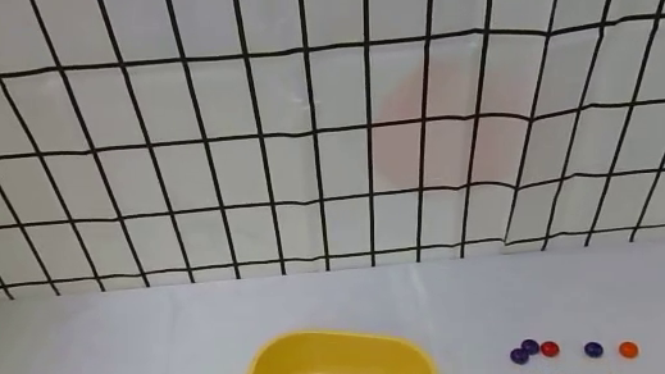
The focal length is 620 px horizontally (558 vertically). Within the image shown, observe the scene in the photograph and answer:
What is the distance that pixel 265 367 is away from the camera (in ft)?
1.667

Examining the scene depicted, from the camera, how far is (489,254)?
706 mm

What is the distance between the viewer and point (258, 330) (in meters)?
0.633

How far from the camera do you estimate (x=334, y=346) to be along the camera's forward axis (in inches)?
20.36

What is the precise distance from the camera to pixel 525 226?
2.270ft

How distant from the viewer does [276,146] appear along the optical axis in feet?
2.008

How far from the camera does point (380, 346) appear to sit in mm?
515

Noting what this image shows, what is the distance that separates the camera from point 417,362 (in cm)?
50.7
